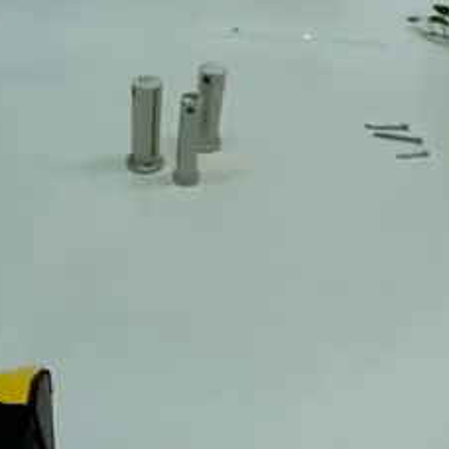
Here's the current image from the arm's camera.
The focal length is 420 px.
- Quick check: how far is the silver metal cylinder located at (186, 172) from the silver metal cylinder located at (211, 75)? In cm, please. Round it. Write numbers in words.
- Seven centimetres.
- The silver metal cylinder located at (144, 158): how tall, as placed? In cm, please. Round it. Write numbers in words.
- Six centimetres.
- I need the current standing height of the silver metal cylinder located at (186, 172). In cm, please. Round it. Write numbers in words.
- Six centimetres.
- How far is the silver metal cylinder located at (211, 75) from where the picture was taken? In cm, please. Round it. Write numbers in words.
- Twenty-seven centimetres.
